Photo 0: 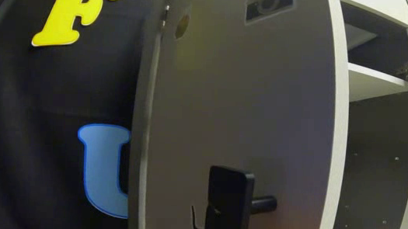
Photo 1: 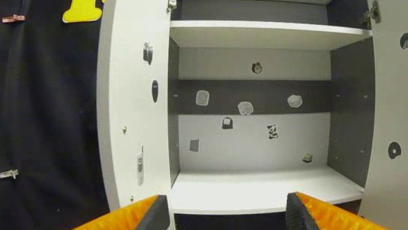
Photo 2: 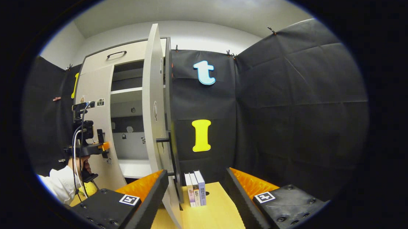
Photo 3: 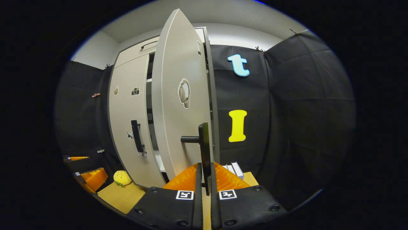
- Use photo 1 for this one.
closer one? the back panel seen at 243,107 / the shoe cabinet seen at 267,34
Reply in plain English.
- It looks like the shoe cabinet is nearer.
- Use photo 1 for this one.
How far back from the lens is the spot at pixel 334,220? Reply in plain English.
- Depth: 0.101 metres.
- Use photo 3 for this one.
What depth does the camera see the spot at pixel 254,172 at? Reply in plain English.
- Roughly 0.727 metres.
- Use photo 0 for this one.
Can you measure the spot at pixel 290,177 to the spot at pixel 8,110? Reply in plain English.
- Roughly 0.863 metres.
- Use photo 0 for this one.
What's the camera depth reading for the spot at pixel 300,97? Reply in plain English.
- Close to 0.117 metres.
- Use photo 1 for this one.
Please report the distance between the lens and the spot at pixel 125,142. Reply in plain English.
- Its depth is about 0.272 metres.
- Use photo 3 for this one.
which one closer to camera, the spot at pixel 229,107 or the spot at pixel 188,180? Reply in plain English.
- The spot at pixel 188,180 is the nearer one.
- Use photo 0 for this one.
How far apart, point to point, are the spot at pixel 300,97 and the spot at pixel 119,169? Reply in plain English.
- That's roughly 0.685 metres.
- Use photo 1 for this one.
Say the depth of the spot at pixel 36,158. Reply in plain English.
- Maybe 0.882 metres.
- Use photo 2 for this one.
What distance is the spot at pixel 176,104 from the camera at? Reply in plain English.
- 0.655 metres or so.
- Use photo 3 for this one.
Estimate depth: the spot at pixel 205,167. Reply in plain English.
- I'd estimate 0.111 metres.
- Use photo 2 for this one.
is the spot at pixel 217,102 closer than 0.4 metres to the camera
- no
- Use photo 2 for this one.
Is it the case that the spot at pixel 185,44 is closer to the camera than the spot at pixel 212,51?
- yes
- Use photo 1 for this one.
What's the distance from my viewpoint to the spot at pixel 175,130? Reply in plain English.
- Close to 0.720 metres.
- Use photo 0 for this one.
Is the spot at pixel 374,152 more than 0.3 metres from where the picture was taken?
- yes
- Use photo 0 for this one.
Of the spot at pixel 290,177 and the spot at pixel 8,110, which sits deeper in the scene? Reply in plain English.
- I'd go with the spot at pixel 8,110.
